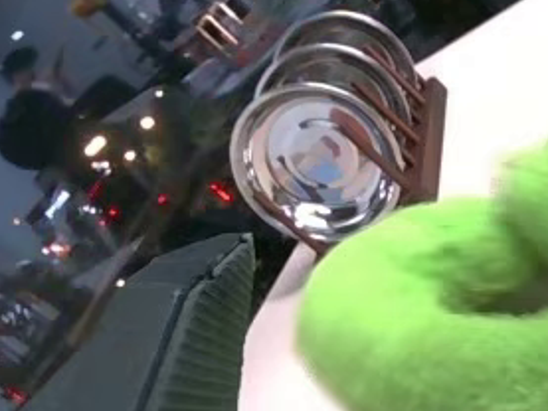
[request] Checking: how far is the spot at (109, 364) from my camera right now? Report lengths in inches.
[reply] 2.8
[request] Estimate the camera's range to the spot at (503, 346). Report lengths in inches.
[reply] 3.8
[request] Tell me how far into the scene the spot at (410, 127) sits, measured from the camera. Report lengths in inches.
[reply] 25.5
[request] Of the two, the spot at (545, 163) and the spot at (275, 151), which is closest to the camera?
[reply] spot at (545, 163)
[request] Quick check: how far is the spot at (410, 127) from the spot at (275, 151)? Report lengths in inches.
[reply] 4.5
